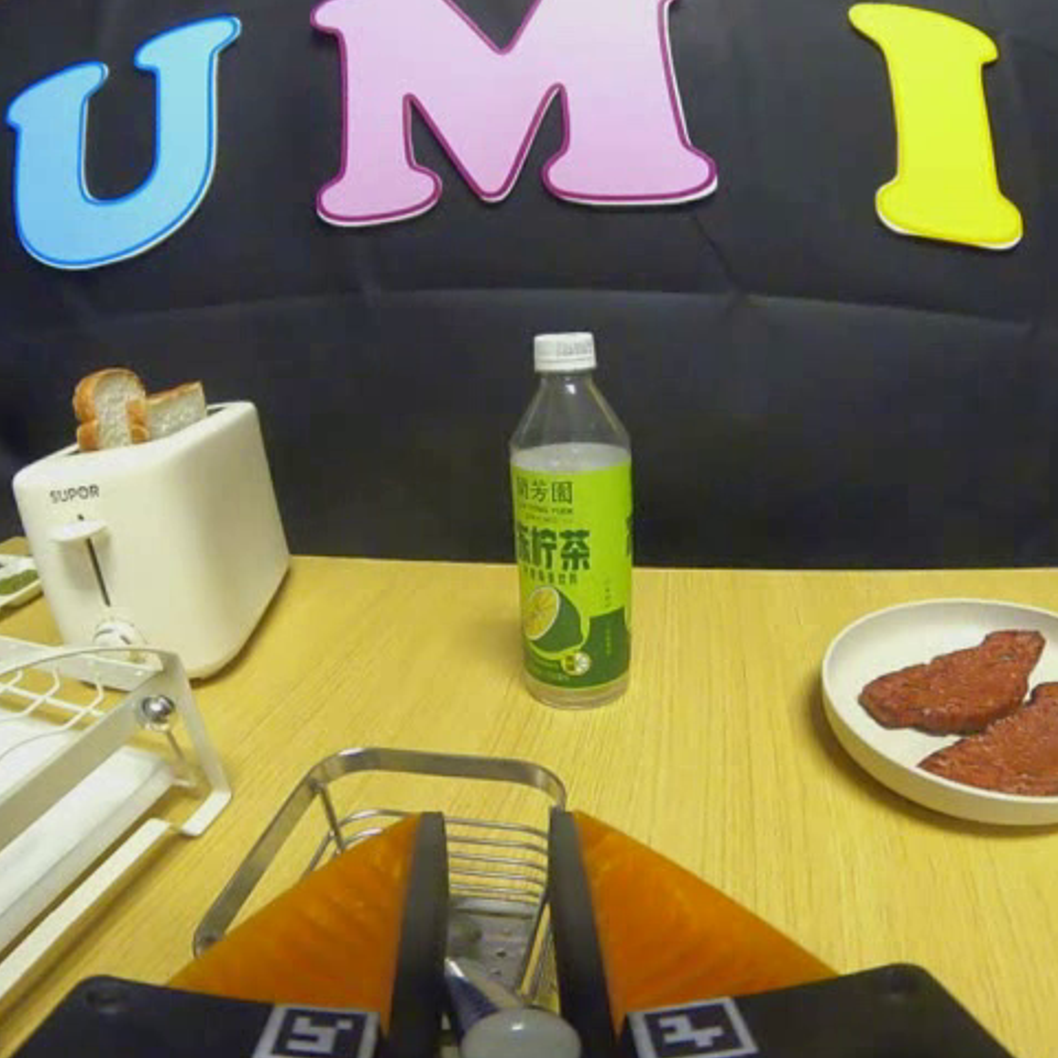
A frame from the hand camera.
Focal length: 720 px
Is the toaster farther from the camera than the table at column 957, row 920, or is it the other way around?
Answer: toaster
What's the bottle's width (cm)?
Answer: 5.7
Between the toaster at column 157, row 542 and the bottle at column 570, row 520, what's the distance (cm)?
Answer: 22.7
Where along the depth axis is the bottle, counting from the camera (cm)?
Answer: 33.1
